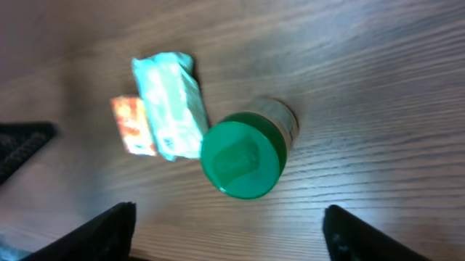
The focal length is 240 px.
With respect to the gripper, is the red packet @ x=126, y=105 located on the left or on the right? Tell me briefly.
I'd say left.
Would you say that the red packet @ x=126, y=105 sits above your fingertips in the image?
Yes.
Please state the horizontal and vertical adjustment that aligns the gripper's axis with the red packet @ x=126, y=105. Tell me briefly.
Shift 12.7 centimeters to the left and 2.1 centimeters down.
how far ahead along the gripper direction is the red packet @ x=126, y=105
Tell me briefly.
About 20.0 centimeters, forward only.
